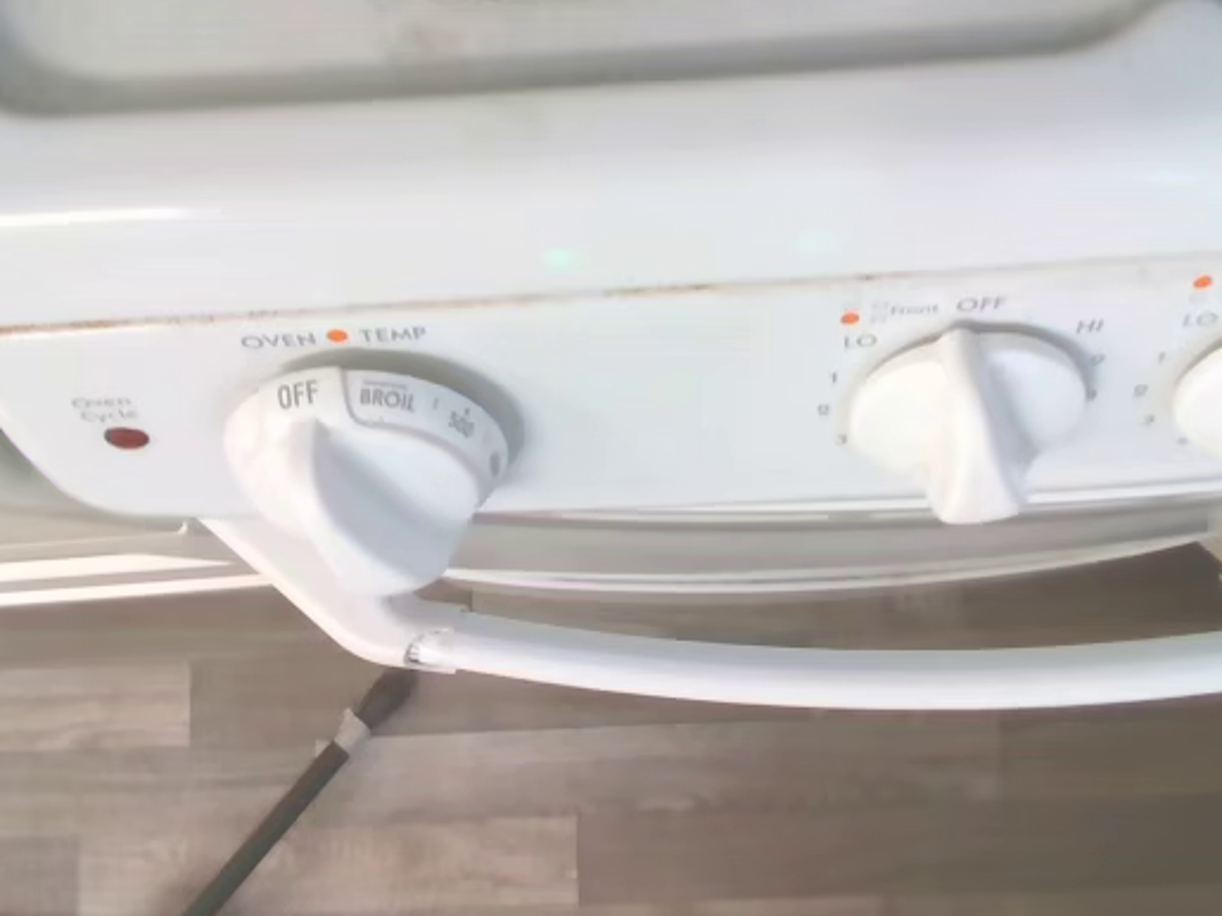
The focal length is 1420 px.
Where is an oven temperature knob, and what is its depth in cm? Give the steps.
Pixel: (352, 463)
Edge pixels: (303, 534), (433, 382)
Span in the image = sqrt((433 - 303)^2 + (534 - 382)^2) = 200 px
Actual span ≈ 4.1 cm
Depth = focal length * actual span / span in the image = 1420 * 4.1 / 200 = 29.1 cm
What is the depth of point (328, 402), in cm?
28.8
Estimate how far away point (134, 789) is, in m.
1.176
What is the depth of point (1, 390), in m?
0.296
